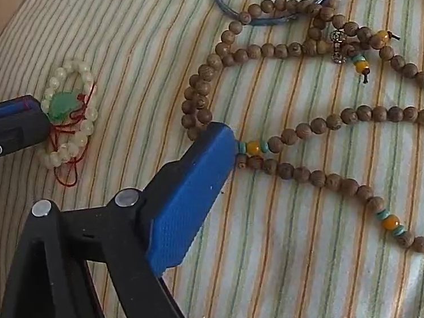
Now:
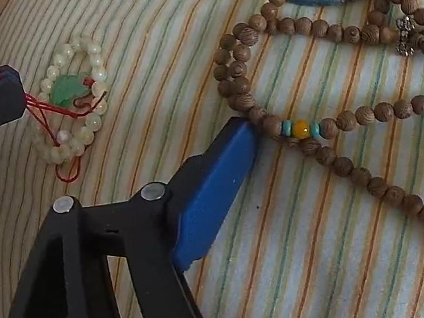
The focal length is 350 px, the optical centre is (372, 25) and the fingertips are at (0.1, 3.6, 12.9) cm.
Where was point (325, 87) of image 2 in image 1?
[272, 97]
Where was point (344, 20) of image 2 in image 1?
[289, 37]
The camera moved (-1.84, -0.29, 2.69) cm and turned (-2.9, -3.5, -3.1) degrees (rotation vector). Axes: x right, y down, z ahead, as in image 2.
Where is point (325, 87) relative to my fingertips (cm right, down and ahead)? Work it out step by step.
Same point in image 1: (272, 97)
Lens distortion: too large to triangulate
Depth by eye ≈ 12.4 cm
Right of the camera = (x - centre x) · depth / focal length = (325 - 372) · 12.4 / 350 = -1.7 cm
Down from the camera = (y - centre y) · depth / focal length = (87 - 25) · 12.4 / 350 = 2.2 cm
From the fingertips = (right, down, depth) - fingertips = (-1.7, 2.2, 12.4) - (0.1, 3.6, 12.9) = (-1.8, -1.4, -0.5) cm
Between the fingers? maybe
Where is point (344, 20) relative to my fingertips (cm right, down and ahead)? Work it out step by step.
Same point in image 1: (289, 37)
Lens distortion: small
Without the rotation = (289, 37) rotated by (2.9, 3.5, 3.1) degrees = (311, 15)
Parallax in x = 311 - 344 = -33 px
Pixels from centre = 311 - 372 = -61 px
Depth = (focal length · move right - pixels from centre · move ahead) / parallax = (350 · (-1.84) - (-61) · 2.69) / (-33) = (-644 - (-164.09)) / (-33) = -479.91 / (-33) = 14.5 cm
Right of the camera = (x - centre x) · depth / focal length = (344 - 372) · 14.5 / 350 = -1.2 cm
Down from the camera = (y - centre y) · depth / focal length = (20 - 25) · 14.5 / 350 = -0.2 cm
From the fingertips = (right, down, depth) - fingertips = (-1.2, -0.2, 14.5) - (0.1, 3.6, 12.9) = (-1.3, -3.8, 1.6) cm
Between the fingers? no
